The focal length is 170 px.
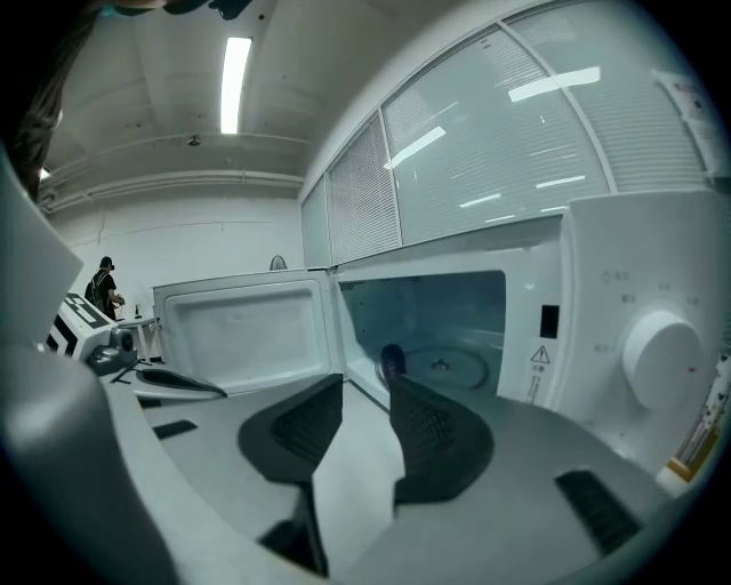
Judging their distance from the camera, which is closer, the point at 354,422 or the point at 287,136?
the point at 354,422

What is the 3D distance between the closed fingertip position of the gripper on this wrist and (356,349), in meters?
0.264

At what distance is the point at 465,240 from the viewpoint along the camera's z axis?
125 millimetres

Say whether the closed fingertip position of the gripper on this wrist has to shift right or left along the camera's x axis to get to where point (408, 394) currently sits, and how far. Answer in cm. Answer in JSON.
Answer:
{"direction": "right", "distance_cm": 3.0}

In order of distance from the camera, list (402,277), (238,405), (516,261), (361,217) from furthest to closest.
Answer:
(361,217) > (402,277) > (516,261) > (238,405)

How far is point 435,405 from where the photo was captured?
65 mm

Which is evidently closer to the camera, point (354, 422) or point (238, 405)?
point (238, 405)

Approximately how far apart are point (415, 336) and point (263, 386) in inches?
15.06

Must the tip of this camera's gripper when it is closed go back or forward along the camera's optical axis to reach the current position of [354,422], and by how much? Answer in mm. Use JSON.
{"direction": "forward", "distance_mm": 131}

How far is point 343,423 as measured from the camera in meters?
0.236

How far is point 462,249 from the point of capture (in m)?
0.129

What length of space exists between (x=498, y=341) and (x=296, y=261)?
2.912 metres

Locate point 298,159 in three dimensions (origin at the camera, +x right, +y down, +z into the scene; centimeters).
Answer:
(-115.8, -226.6, 246.4)

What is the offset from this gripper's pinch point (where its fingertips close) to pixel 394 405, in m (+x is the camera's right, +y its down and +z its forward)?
(0.025, 0.019, -0.011)

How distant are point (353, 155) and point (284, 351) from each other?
5.782ft

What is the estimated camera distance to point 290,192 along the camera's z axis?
8.890ft

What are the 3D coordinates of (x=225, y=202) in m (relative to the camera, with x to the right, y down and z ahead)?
(-2.282, -1.426, 2.183)

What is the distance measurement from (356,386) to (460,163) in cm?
101.7

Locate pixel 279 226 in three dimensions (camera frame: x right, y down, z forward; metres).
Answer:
(-1.451, -1.066, 2.636)

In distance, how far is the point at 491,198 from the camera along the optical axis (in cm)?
60.3

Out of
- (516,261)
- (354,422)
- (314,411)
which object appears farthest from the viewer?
(354,422)

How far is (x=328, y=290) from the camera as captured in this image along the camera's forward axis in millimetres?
330

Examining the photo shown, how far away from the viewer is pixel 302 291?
31.3 cm

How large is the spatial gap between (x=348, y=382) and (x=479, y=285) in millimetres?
375

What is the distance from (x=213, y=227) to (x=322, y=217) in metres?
1.876

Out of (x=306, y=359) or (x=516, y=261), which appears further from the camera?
(x=306, y=359)

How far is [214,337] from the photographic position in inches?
9.60
